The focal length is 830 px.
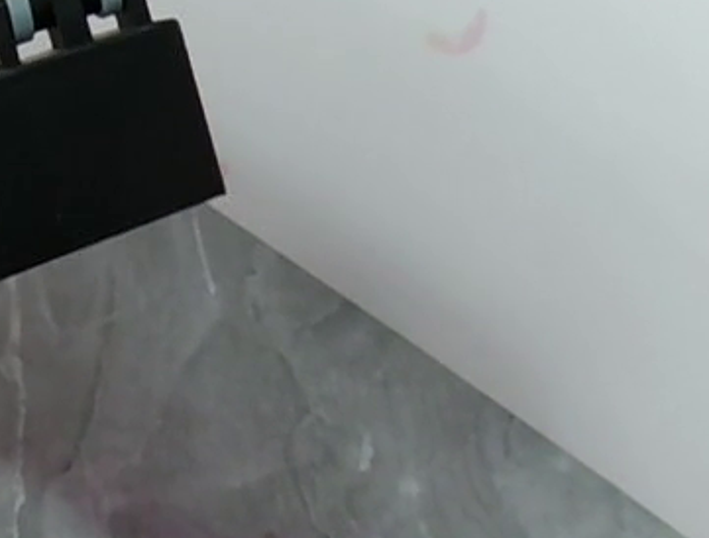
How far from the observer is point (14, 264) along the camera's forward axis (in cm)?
12.0

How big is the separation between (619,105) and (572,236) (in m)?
0.078

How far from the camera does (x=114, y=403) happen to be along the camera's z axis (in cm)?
40.7

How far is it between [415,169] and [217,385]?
163mm

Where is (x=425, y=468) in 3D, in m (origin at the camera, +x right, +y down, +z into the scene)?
(0.041, 0.108, 0.448)

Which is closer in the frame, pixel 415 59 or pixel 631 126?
pixel 631 126

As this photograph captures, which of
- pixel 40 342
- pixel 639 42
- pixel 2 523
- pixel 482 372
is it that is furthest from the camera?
pixel 482 372

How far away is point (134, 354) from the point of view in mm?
437

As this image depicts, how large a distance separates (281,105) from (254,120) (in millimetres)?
24

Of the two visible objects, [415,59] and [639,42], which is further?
[415,59]

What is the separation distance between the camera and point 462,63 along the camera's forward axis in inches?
16.84

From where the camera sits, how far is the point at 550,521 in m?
0.449

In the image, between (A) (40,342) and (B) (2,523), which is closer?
(B) (2,523)

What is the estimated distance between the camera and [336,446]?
439 mm

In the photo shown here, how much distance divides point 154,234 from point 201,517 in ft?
0.654

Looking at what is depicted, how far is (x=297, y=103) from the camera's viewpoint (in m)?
0.486

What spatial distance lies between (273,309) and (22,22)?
1.255 feet

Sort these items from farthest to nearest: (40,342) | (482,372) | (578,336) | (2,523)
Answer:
(482,372) > (578,336) > (40,342) > (2,523)

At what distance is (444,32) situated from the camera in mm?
425

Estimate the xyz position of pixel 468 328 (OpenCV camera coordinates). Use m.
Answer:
(0.069, 0.035, 0.495)

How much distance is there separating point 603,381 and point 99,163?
0.397 meters

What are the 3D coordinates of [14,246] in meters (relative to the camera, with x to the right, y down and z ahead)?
(-0.051, -0.003, 0.119)

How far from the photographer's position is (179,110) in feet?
0.413
